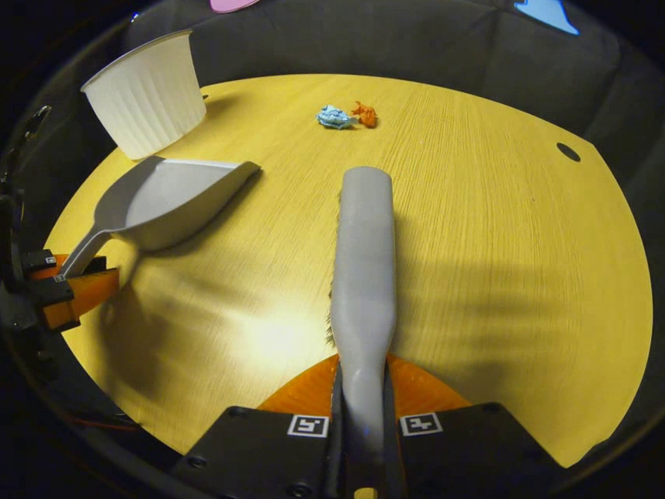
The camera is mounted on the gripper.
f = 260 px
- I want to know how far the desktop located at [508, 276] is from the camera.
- I'd estimate 0.168 m.
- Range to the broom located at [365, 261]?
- About 0.130 m from the camera.
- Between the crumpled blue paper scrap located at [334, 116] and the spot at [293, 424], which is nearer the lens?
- The spot at [293, 424] is closer.
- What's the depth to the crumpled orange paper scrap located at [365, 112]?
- 0.275 m, roughly.
